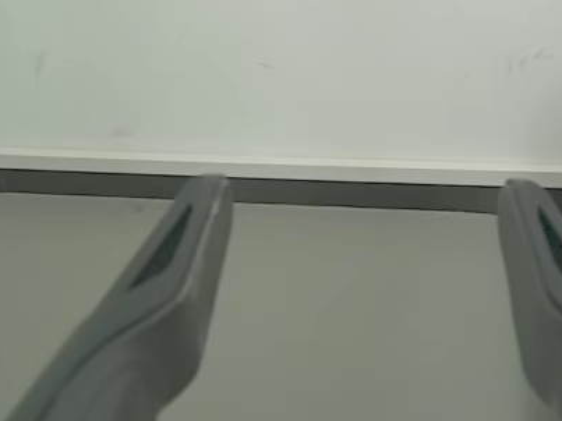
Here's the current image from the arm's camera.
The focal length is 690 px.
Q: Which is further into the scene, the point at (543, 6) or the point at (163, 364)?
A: the point at (543, 6)
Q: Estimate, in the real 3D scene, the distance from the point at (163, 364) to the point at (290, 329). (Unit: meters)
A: 0.651 metres
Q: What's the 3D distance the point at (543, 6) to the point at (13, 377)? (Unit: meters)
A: 0.651 metres
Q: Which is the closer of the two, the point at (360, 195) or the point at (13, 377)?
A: the point at (13, 377)
